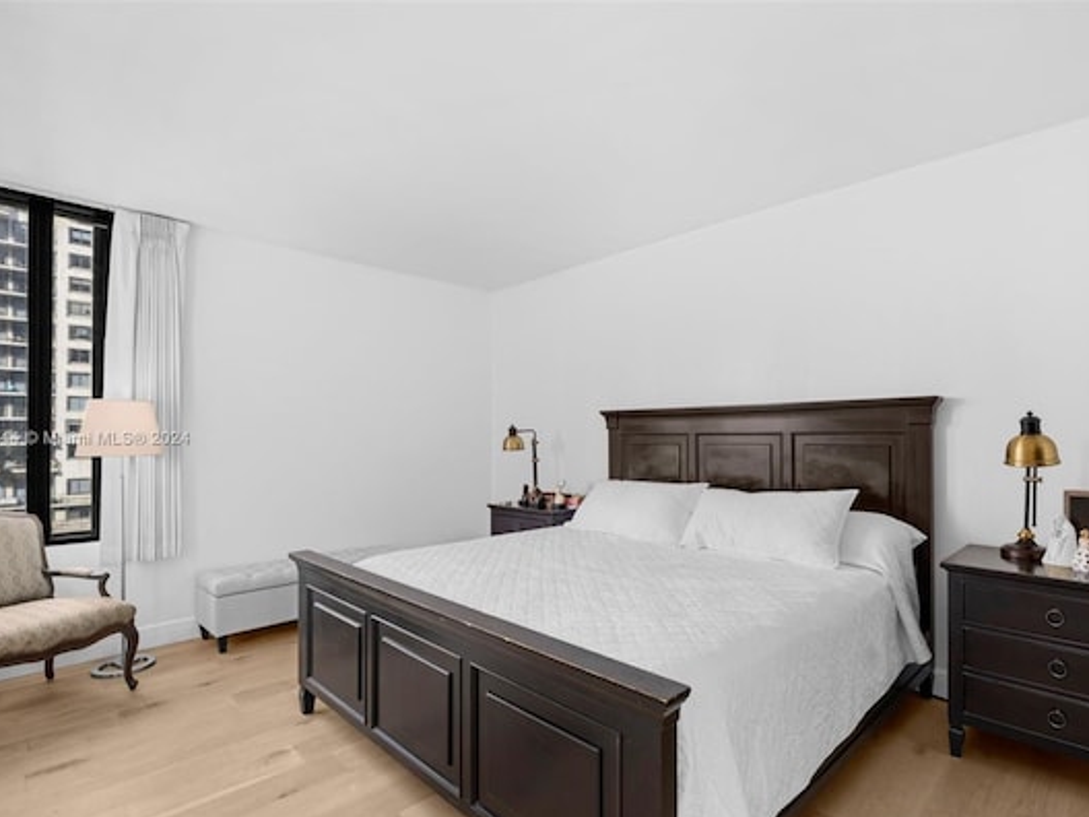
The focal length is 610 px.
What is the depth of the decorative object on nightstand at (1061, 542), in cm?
237.9
